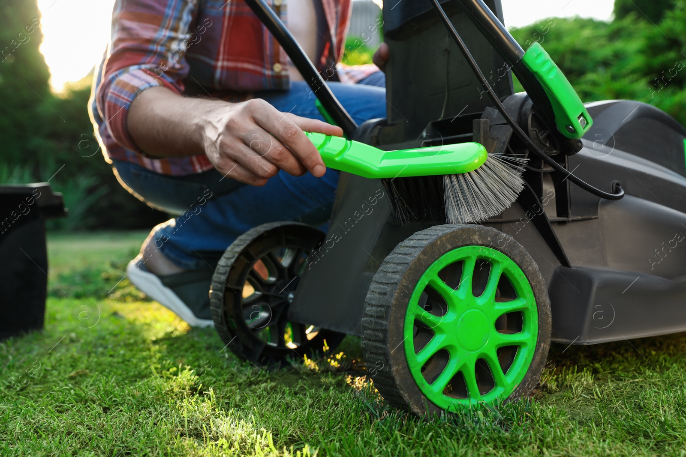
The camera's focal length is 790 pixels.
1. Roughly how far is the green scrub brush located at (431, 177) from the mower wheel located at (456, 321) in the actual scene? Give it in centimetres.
about 14.3cm
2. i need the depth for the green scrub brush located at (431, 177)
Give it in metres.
about 0.762m
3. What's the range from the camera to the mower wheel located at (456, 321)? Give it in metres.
about 0.712m
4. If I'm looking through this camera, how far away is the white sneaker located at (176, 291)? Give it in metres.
about 1.241m
